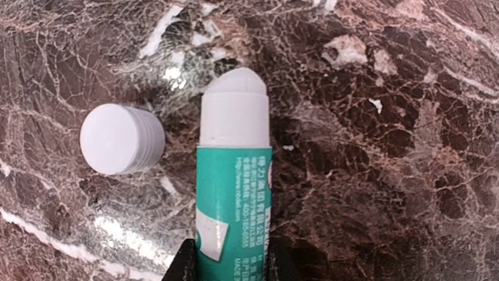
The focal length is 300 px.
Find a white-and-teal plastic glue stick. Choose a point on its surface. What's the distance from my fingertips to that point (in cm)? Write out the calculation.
Where the fingertips would meet: at (231, 251), depth ≈ 9.4 cm
White-and-teal plastic glue stick: at (233, 212), depth ≈ 7.3 cm
Ahead = object depth − fingertip depth = 7.3 − 9.4 = -2.1 cm
Right of the fingertips ≈ 0.1 cm
Down from the fingertips ≈ -2.3 cm
Straight-line distance = √(ahead² + right² + down²) = √((-2.1)² + 0.1² + (-2.3)²) = 3.1 cm
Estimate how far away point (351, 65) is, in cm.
10.2
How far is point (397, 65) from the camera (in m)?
0.099
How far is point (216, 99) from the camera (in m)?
0.080
